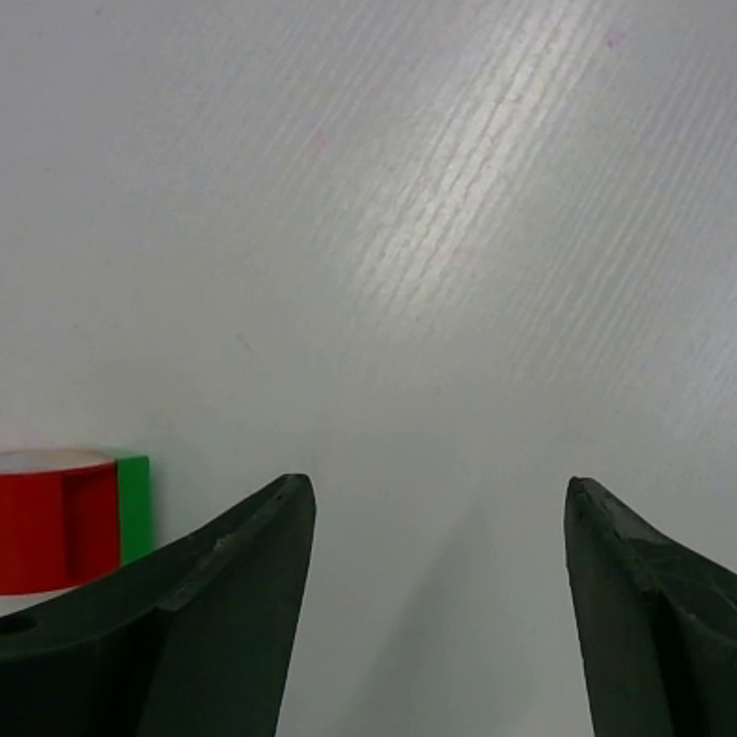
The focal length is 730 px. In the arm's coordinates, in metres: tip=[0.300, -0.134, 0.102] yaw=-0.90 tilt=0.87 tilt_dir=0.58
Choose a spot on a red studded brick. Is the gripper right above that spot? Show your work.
Red studded brick: pixel (21, 527)
Where the gripper would land: (417, 453)
Error right in the image ≈ -0.106 m
Error up in the image ≈ -0.014 m
Image right, in the arm's axes = (cos(yaw), sin(yaw)) = (cos(-0.90), sin(-0.90)) = (0.622, -0.783)
Image up, in the arm's axes = (-sin(yaw), cos(yaw)) = (0.783, 0.622)
Move = error right × image right + error up × image up = -0.106 × (0.622, -0.783) + (-0.014) × (0.783, 0.622) = (-0.077, 0.074) m
Goal = tip + move = (0.300, -0.134) + (-0.077, 0.074) = (0.223, -0.060) m
Distance to move = √((-0.077)² + 0.074²) = 0.107 m
Lined up (within 0.02 m)? 0.107 ≥ 0.02, so no
